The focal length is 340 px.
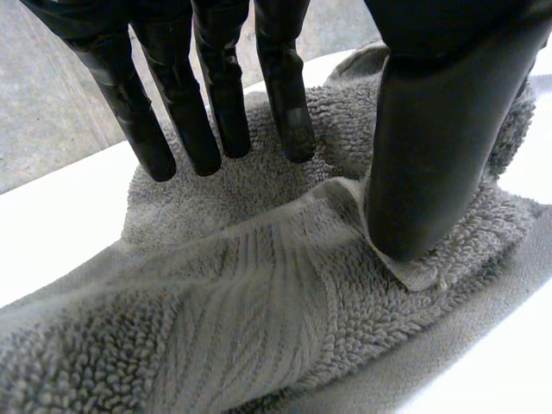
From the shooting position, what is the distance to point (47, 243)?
35.5 cm

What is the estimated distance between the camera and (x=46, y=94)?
567mm

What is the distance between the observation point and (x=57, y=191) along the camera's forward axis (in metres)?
0.494

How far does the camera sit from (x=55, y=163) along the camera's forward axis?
0.593 m

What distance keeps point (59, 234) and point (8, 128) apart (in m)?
0.304

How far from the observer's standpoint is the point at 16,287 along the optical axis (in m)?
0.295

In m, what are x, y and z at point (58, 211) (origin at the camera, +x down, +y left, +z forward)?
(0.002, 0.277, 0.426)

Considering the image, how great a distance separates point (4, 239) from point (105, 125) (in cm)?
31.2

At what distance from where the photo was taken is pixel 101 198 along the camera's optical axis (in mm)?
426

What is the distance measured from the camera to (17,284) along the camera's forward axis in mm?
299

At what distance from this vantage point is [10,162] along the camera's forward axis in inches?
21.73

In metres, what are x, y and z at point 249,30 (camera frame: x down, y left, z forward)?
(-0.429, 0.065, 0.804)

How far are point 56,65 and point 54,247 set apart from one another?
391 mm

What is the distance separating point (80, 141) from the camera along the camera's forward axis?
61.3 cm

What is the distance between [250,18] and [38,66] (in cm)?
46.8

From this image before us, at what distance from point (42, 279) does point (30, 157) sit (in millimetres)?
375

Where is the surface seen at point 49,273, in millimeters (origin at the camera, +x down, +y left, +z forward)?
(58, 206, 304)
